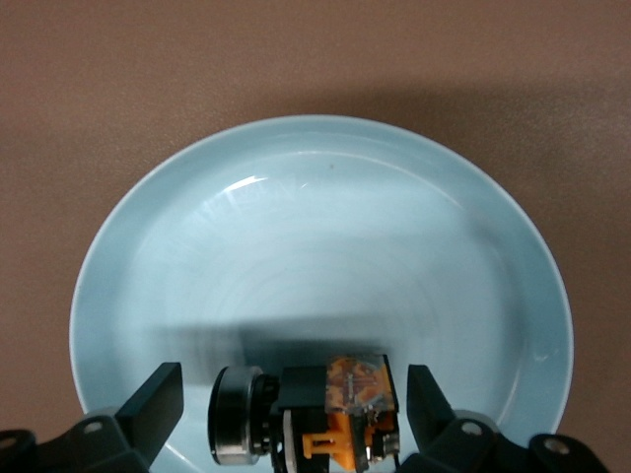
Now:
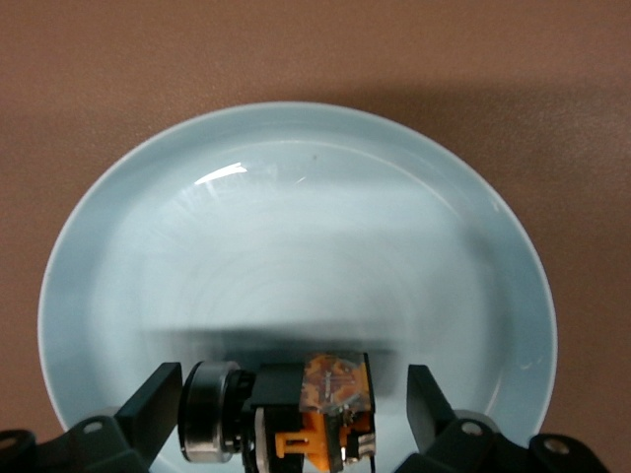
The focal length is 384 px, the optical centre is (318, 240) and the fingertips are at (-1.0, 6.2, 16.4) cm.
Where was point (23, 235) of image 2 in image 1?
[50, 249]
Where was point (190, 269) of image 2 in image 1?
[213, 277]
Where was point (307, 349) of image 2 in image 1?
[326, 349]
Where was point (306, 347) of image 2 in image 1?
[325, 347]
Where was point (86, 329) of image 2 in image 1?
[115, 336]
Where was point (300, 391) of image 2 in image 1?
[324, 394]
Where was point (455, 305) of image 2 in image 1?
[470, 301]
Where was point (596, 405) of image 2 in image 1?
[614, 399]
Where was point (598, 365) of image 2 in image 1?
[614, 359]
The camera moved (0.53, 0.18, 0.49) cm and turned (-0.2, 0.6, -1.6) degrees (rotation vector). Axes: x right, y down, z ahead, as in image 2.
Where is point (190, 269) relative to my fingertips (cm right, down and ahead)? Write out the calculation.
Same point in image 1: (213, 277)
Lens distortion: small
With the camera's turn undone = (213, 277) rotated by (0.2, -0.6, 1.6) degrees = (208, 273)
Parallax in x = 208 - 190 = 18 px
Pixels from centre = 208 - 318 = -110 px
Depth = (focal length * move right - pixels from centre * move ahead) / parallax = (384 * 0.53 - (-110) * 0.49) / 18 = (203.52 - (-53.9)) / 18 = 257.42 / 18 = 14.3 cm
Right of the camera = (x - centre x) * depth / focal length = (190 - 318) * 14.3 / 384 = -4.8 cm
Down from the camera = (y - centre y) * depth / focal length = (269 - 240) * 14.3 / 384 = 1.1 cm
From the fingertips = (right, down, depth) - fingertips = (-4.8, 1.1, 14.3) - (-1.0, 6.2, 16.4) = (-3.8, -5.1, -2.1) cm
Between the fingers? no
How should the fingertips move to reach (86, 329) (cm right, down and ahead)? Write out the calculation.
Same point in image 1: (115, 336)
Lens distortion: small
With the camera's turn undone = (115, 336) rotated by (0.2, -0.6, 1.6) degrees = (107, 329)
Parallax in x = 107 - 86 = 21 px
Pixels from centre = 107 - 318 = -211 px
Depth = (focal length * move right - pixels from centre * move ahead) / parallax = (384 * 0.53 - (-211) * 0.49) / 21 = (203.52 - (-103.39)) / 21 = 306.91 / 21 = 14.6 cm
Right of the camera = (x - centre x) * depth / focal length = (86 - 318) * 14.6 / 384 = -8.8 cm
Down from the camera = (y - centre y) * depth / focal length = (329 - 240) * 14.6 / 384 = 3.4 cm
From the fingertips = (right, down, depth) - fingertips = (-8.8, 3.4, 14.6) - (-1.0, 6.2, 16.4) = (-7.8, -2.8, -1.8) cm
Between the fingers? no
